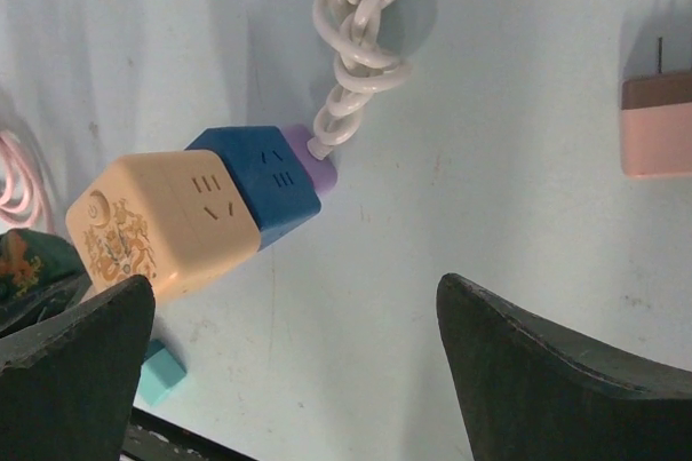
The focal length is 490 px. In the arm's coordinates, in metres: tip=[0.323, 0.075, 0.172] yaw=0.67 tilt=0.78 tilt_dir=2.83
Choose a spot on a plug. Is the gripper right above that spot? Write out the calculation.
Plug: pixel (683, 108)
Going straight down, the gripper lands at: (433, 191)
Offset right in the picture: about 0.109 m
Offset up in the picture: about 0.049 m
Picture right, in the arm's axes = (cos(yaw), sin(yaw)) = (cos(0.67), sin(0.67)) = (0.784, 0.621)
Picture up, in the arm's axes = (-sin(yaw), cos(yaw)) = (-0.621, 0.784)
Move = offset right * picture right + offset up * picture up = 0.109 * (0.784, 0.621) + 0.049 * (-0.621, 0.784) = (0.055, 0.106) m
Goal = tip + move = (0.323, 0.075) + (0.055, 0.106) = (0.378, 0.181) m
Length of the move = sqrt(0.055^2 + 0.106^2) = 0.119 m
Lined up (within 0.02 m)? 0.119 >= 0.02, so no
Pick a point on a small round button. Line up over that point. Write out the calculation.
Small round button: pixel (96, 199)
Going straight down, the gripper lands at: (433, 191)
Offset right in the picture: about -0.099 m
Offset up in the picture: about 0.016 m
Picture right, in the arm's axes = (cos(yaw), sin(yaw)) = (cos(0.67), sin(0.67)) = (0.784, 0.621)
Picture up, in the arm's axes = (-sin(yaw), cos(yaw)) = (-0.621, 0.784)
Move = offset right * picture right + offset up * picture up = -0.099 * (0.784, 0.621) + 0.016 * (-0.621, 0.784) = (-0.088, -0.049) m
Goal = tip + move = (0.323, 0.075) + (-0.088, -0.049) = (0.235, 0.026) m
Length of the move = sqrt((-0.088)^2 + (-0.049)^2) = 0.101 m
Lined up to begin with (within 0.02 m)? 0.101 >= 0.02, so no
